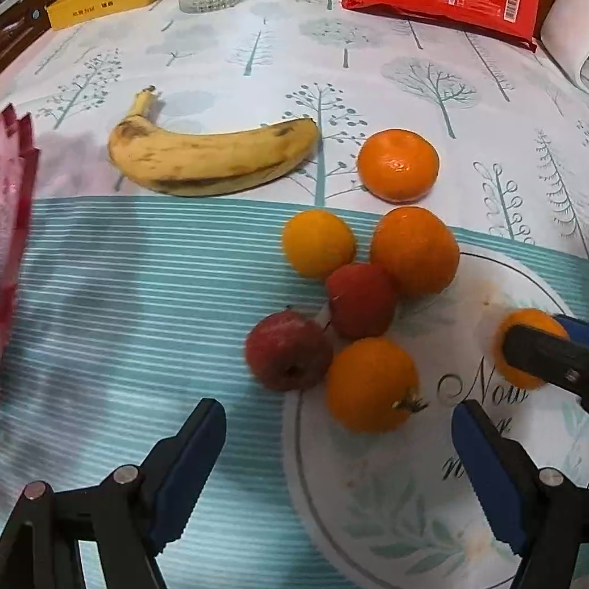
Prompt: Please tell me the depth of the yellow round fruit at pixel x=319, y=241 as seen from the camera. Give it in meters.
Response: Looks like 0.154 m.

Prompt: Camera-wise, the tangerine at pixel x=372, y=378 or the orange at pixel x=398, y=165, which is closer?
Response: The tangerine is in front.

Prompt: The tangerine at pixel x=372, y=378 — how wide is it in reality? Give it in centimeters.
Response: Close to 3.7 cm.

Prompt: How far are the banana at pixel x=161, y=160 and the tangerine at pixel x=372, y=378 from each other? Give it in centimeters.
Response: 15.1 cm or so.

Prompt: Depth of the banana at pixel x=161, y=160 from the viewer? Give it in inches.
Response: I'd say 6.1 in.

